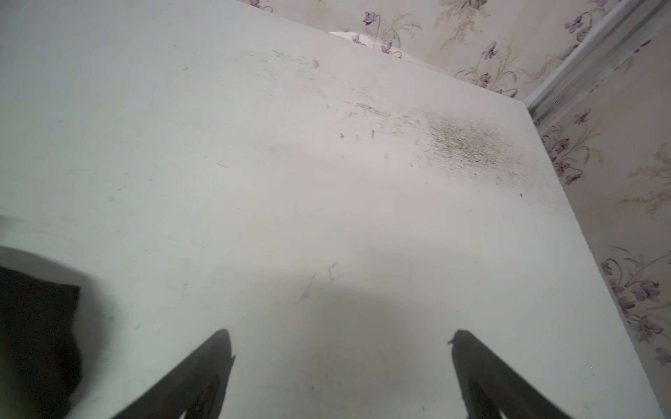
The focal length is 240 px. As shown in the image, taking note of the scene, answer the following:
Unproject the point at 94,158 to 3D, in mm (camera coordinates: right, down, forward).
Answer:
(-194, -36, 187)

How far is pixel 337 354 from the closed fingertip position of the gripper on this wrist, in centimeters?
7.5

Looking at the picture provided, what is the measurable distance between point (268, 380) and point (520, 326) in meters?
0.201

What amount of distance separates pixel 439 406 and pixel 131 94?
0.356 meters

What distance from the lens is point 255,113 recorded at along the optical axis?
0.824 feet

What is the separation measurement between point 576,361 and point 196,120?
1.270 ft

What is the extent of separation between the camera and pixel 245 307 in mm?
159

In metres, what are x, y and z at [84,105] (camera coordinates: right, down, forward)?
(-0.226, -0.084, 0.208)

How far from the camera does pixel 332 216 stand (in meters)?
0.209

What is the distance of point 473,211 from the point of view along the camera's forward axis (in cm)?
25.1

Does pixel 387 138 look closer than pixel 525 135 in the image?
Yes

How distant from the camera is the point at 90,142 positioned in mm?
192

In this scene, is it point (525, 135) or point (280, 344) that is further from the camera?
point (525, 135)

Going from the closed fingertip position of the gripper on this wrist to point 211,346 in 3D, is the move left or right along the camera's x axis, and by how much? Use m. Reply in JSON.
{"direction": "left", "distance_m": 0.044}

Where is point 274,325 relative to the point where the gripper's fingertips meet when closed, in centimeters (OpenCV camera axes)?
(-4.3, 2.3, 6.3)

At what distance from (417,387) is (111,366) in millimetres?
183

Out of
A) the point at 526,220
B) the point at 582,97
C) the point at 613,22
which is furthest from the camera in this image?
the point at 582,97

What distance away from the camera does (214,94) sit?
0.825 ft

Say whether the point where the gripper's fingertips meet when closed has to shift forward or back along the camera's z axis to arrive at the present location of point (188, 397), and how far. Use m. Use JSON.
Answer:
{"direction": "back", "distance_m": 0.023}

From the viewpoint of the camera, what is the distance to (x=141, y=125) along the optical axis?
21.2cm

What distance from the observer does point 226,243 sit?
176mm

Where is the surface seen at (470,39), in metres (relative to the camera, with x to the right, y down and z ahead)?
(0.218, -0.262, 0.393)

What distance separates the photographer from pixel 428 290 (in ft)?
0.637

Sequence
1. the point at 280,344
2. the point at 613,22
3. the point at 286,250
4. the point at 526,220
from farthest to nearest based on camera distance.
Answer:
the point at 613,22, the point at 526,220, the point at 286,250, the point at 280,344

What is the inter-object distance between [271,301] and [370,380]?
3.22 inches

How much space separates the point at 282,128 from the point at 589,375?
1.105 ft
